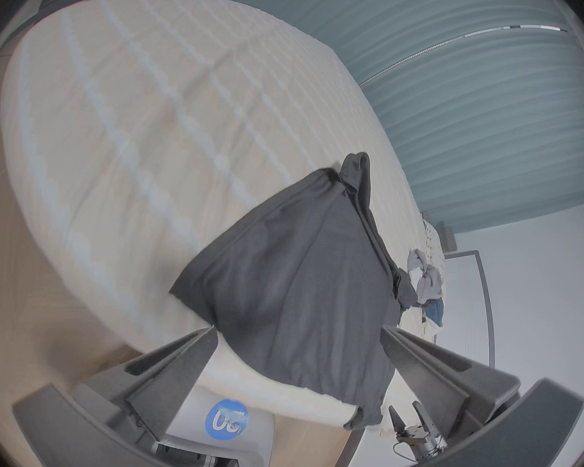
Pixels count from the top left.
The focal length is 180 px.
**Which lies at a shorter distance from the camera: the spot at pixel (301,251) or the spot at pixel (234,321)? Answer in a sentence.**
Between the spot at pixel (234,321) and the spot at pixel (301,251), the nearer to the camera turns out to be the spot at pixel (234,321).

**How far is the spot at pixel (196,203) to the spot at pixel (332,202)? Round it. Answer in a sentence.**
Between the spot at pixel (196,203) and the spot at pixel (332,202), the distance is 8 inches.

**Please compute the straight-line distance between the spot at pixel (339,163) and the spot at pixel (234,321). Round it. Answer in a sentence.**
The real-world distance between the spot at pixel (339,163) and the spot at pixel (234,321) is approximately 13 inches.

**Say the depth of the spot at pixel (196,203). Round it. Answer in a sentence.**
The spot at pixel (196,203) appears at a camera distance of 6 inches.

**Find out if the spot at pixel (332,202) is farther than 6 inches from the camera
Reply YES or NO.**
YES

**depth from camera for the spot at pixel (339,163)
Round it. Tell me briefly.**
The spot at pixel (339,163) sits 14 inches from the camera.

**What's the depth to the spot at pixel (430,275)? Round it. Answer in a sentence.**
From the viewpoint of this photo, the spot at pixel (430,275) is 23 inches away.

